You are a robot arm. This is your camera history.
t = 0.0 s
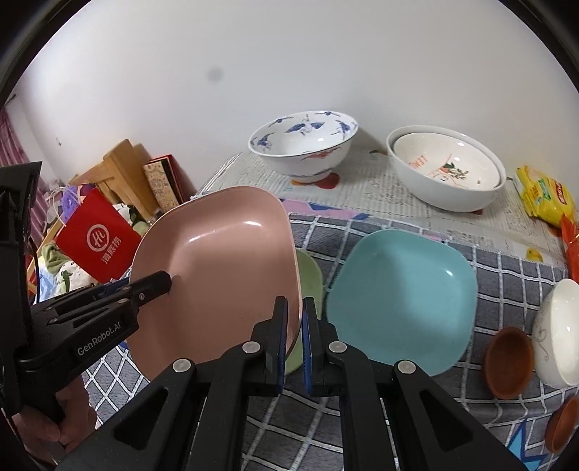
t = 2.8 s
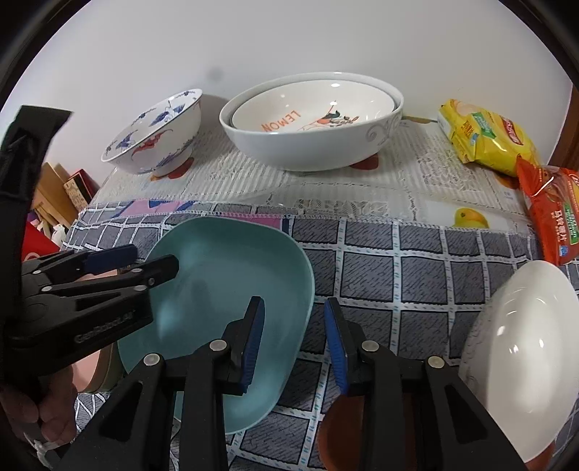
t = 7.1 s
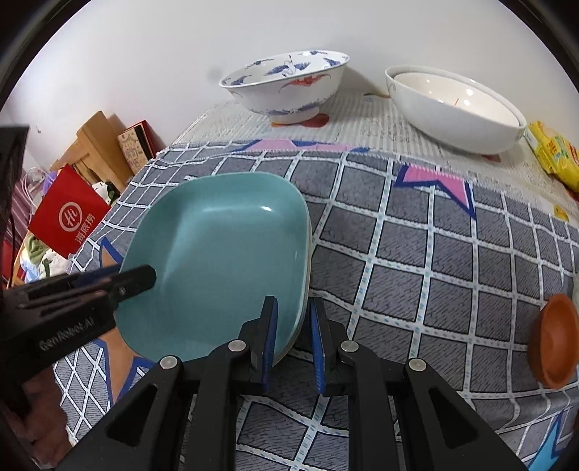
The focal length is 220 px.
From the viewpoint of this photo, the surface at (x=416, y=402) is 0.047 m away.
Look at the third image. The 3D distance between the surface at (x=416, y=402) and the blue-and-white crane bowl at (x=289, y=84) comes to 0.264 m.
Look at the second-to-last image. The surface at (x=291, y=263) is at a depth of 0.139 m.
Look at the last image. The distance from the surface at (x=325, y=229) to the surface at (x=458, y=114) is 0.168 m.
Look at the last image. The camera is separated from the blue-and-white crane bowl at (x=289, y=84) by 0.190 m.
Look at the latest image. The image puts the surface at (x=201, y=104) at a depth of 0.413 m.
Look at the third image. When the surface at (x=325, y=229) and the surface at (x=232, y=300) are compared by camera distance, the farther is the surface at (x=325, y=229).
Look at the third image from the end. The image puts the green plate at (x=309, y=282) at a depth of 0.204 m.
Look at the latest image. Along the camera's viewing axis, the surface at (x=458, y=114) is 0.134 m out.
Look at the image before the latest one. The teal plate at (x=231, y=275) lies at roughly 0.156 m from the camera.
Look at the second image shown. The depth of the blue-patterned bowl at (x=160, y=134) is 0.200 m.
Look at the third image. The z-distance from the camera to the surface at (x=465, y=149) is 0.169 m.
